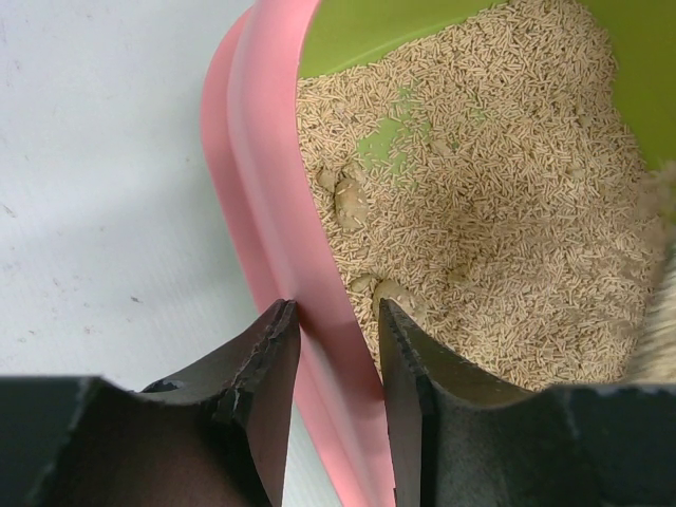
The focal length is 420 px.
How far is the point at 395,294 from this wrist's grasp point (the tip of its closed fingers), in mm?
102

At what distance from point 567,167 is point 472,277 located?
9.5 centimetres

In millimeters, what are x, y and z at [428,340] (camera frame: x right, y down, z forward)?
(22, 20, 102)

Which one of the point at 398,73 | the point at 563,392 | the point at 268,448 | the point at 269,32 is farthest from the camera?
the point at 398,73

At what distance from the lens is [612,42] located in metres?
0.26

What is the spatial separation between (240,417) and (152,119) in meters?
0.24

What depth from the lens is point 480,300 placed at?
0.847 feet

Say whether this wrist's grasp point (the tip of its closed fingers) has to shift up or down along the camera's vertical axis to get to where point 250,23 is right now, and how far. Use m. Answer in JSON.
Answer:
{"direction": "up", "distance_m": 0.082}

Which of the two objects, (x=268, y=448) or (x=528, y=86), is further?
(x=528, y=86)

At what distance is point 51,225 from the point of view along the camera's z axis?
0.25 metres

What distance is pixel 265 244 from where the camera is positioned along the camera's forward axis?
0.445 ft

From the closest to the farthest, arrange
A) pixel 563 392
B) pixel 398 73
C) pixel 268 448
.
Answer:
pixel 563 392, pixel 268 448, pixel 398 73

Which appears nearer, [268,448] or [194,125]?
[268,448]

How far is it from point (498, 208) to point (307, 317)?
17.5 cm

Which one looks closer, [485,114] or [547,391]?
[547,391]

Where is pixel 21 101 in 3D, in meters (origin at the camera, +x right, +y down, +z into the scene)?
(-0.191, -0.094, 0.246)

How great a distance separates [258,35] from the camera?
111mm

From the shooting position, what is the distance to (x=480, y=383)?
75 millimetres

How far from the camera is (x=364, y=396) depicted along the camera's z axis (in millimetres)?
136

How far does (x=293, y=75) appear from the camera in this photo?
0.372 feet

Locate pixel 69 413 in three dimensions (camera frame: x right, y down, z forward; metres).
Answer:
(-0.021, 0.012, 0.032)

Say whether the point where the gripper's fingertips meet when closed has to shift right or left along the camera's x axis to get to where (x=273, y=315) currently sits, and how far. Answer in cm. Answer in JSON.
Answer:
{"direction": "left", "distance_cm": 1.9}

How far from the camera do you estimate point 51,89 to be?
24.7cm

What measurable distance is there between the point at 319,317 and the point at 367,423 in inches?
1.57

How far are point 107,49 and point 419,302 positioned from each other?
0.802 feet

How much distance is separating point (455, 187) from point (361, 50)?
0.10m

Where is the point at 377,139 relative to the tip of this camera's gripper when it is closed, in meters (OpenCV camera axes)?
(0.024, -0.091, 0.106)
